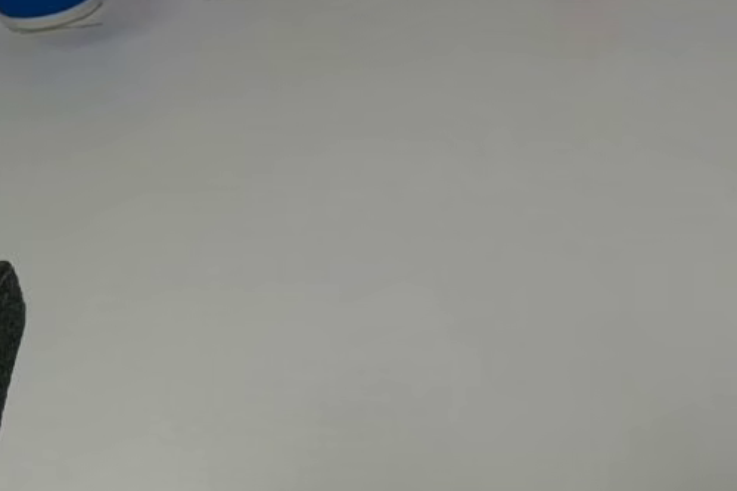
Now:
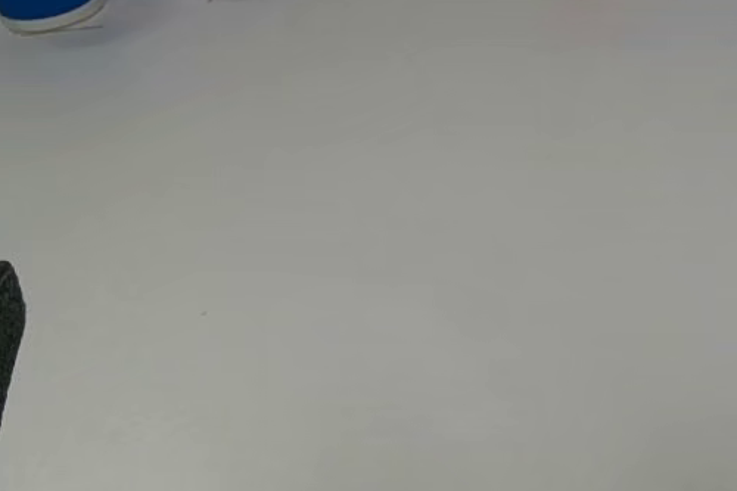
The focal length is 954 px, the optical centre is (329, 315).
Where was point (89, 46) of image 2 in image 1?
[87, 44]
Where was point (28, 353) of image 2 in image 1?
[26, 354]
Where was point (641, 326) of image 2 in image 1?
[643, 327]
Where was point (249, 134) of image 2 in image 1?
[249, 134]
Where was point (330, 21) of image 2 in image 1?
[330, 19]
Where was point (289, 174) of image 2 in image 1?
[289, 174]
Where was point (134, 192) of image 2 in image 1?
[133, 192]
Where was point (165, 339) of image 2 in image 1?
[165, 341]
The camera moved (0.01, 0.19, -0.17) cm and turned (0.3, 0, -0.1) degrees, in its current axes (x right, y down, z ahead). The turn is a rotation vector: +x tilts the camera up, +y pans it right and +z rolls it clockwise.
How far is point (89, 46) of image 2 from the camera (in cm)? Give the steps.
Match in image 1: (87, 44)
Lens distortion: small
Without the rotation = (87, 44) rotated by (-0.3, 0, 0.1) degrees = (88, 49)
Shift in y = 49 − 46 = 3 px, too small to triangulate
Depth by eye ≈ 51.3 cm
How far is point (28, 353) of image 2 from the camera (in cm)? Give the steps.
Match in image 1: (26, 354)
Lens distortion: small
Without the rotation = (26, 354) rotated by (-0.3, 0, 0.1) degrees = (26, 358)
Shift in y = 358 − 353 = 5 px, too small to triangulate
Depth by eye ≈ 32.5 cm
